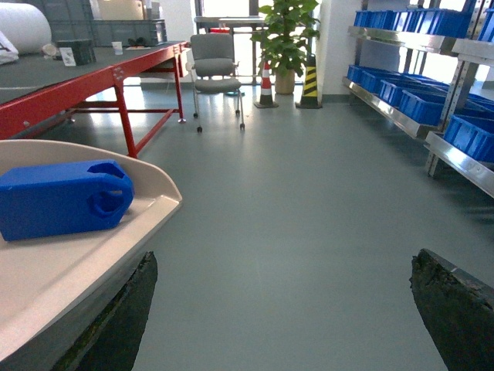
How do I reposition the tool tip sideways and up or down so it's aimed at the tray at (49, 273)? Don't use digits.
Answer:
Left: fifteen centimetres and down: nine centimetres.
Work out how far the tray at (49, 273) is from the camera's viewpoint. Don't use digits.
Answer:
Twenty-two centimetres.
